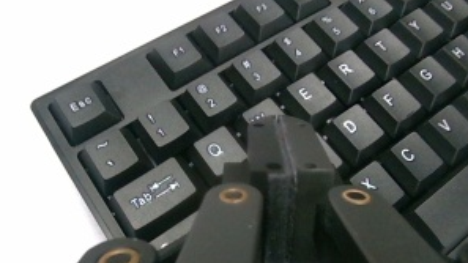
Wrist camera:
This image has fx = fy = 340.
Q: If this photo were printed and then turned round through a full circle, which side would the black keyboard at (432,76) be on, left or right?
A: Right
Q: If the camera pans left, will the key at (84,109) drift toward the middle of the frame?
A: Yes
